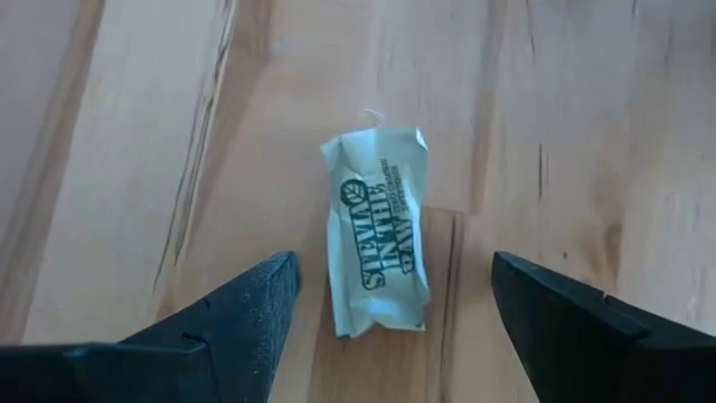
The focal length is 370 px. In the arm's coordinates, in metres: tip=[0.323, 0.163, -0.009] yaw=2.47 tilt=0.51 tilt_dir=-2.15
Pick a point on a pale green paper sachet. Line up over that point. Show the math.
Pale green paper sachet: at (376, 157)
Spot straight below the gripper: (399, 265)
Offset right in the image ≈ -0.006 m
Offset up in the image ≈ 0.032 m
Image right, in the arm's axes = (cos(yaw), sin(yaw)) = (cos(2.47), sin(2.47)) = (-0.783, 0.622)
Image up, in the arm's axes = (-sin(yaw), cos(yaw)) = (-0.622, -0.783)
Move = offset right * image right + offset up * image up = -0.006 * (-0.783, 0.622) + 0.032 * (-0.622, -0.783) = (-0.015, -0.029) m
Target = tip + move = (0.323, 0.163) + (-0.015, -0.029) = (0.308, 0.134) m
Distance to move = sqrt((-0.015)^2 + (-0.029)^2) = 0.033 m
Lined up before the move (within 0.02 m)? 0.033 >= 0.02, so no
